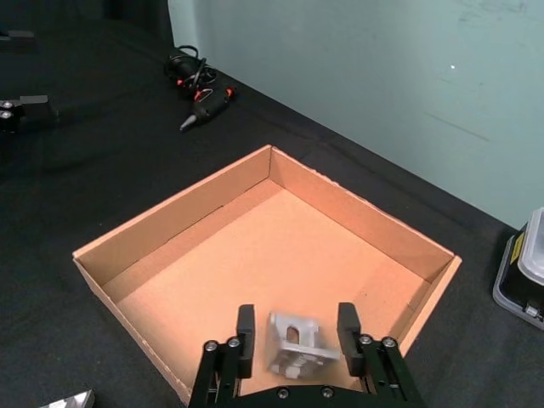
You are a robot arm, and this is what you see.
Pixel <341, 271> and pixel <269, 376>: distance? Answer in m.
Around 0.106m, point to point.
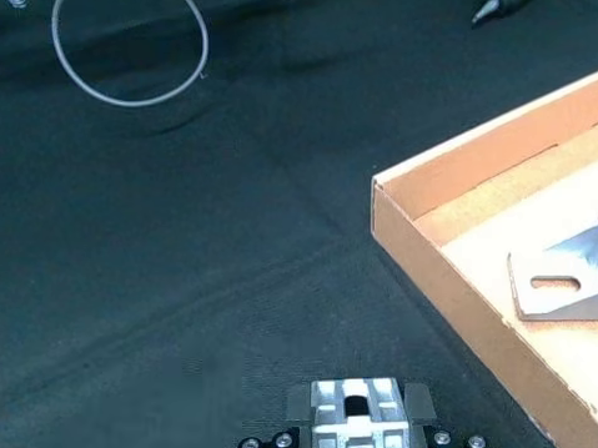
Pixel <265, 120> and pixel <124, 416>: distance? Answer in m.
Around 0.195m, point to point.
